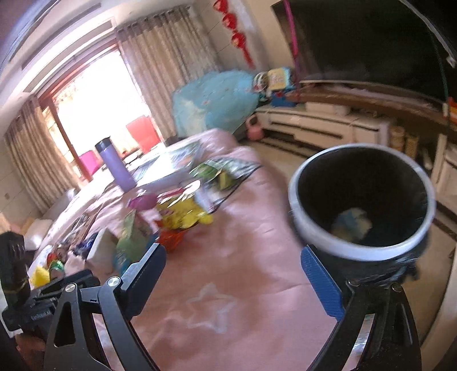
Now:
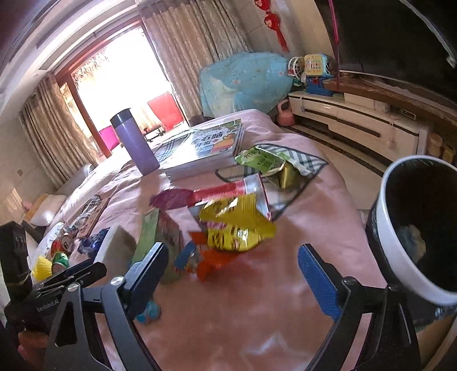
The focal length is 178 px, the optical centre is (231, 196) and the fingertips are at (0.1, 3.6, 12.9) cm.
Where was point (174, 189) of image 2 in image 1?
[144, 195]
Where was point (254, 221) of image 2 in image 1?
[189, 208]
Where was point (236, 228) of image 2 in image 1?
[180, 212]
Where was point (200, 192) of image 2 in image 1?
[162, 197]
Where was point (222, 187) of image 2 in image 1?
[177, 191]
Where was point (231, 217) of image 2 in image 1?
[176, 206]
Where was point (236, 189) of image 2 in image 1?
[184, 191]
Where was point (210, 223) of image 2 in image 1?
[164, 212]
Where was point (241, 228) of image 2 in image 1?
[183, 212]
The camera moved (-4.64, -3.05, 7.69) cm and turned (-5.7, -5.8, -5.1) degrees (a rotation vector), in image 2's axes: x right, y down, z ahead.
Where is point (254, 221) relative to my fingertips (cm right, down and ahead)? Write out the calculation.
In image 1: (189, 208)
Lens distortion: small
Corrected for the turn = (189, 208) rotated by (5.7, 5.8, 5.1) degrees = (208, 187)
Parallax in x = 208 - 254 = -46 px
Pixels from centre = 208 - 231 = -23 px
Depth = (focal length * move right - pixels from centre * move ahead) / parallax = (178 * (-4.64) - (-23) * 7.69) / (-46) = (-825.92 - (-176.87)) / (-46) = -649.05 / (-46) = 14.1 cm
Right of the camera = (x - centre x) * depth / focal length = (254 - 231) * 14.1 / 178 = 1.8 cm
Down from the camera = (y - centre y) * depth / focal length = (221 - 196) * 14.1 / 178 = 2.0 cm
From the fingertips = (right, down, depth) - fingertips = (1.8, 2.0, 14.1) - (0.1, 3.6, 12.9) = (1.7, -1.6, 1.2) cm
Would the fingertips close on that exact spot? no
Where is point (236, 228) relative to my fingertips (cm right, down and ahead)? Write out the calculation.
In image 1: (180, 212)
Lens distortion: too large to triangulate
Depth ~ 13.6 cm
Right of the camera = (x - centre x) * depth / focal length = (236 - 231) * 13.6 / 178 = 0.4 cm
Down from the camera = (y - centre y) * depth / focal length = (228 - 196) * 13.6 / 178 = 2.4 cm
From the fingertips = (right, down, depth) - fingertips = (0.4, 2.4, 13.6) - (0.1, 3.6, 12.9) = (0.3, -1.2, 0.7) cm
Would the fingertips close on that exact spot? maybe
